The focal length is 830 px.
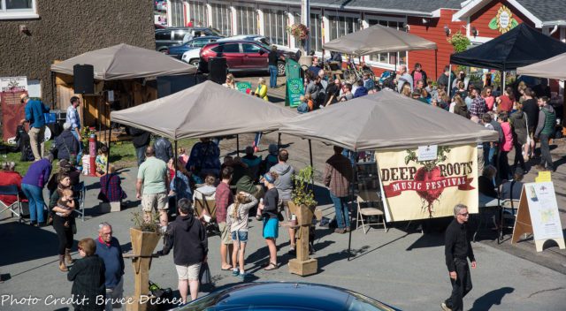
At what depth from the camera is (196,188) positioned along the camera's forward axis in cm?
1521

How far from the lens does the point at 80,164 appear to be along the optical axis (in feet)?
65.0

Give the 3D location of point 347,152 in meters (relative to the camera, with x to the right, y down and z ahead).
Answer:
(1.47, -0.07, 19.02)

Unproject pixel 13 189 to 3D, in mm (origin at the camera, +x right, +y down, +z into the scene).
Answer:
(-5079, 642, 15617)

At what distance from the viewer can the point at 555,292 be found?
1208cm

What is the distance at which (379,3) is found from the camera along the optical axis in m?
34.7

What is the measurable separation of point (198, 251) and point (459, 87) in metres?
15.6

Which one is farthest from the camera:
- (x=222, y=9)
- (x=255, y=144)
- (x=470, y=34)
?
(x=222, y=9)

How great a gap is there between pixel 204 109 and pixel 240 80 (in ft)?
62.4

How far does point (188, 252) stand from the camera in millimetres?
11008

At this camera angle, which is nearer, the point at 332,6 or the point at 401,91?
the point at 401,91

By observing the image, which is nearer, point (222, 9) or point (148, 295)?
point (148, 295)

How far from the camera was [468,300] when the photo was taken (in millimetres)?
11875

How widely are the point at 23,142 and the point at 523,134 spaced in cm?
1249

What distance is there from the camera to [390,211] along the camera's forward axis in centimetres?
1364

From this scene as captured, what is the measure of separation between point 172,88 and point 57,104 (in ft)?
18.7

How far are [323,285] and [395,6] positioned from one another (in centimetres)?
2660

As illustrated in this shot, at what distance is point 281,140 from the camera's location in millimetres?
23469

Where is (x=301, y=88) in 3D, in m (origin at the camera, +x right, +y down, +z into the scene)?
(0.60, -2.23, 27.61)

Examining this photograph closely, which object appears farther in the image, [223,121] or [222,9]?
[222,9]

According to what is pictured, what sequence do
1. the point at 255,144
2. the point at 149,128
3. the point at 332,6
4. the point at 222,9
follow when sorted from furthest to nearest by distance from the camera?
the point at 222,9, the point at 332,6, the point at 255,144, the point at 149,128

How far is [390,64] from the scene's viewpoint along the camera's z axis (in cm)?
3469

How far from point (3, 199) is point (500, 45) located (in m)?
12.9
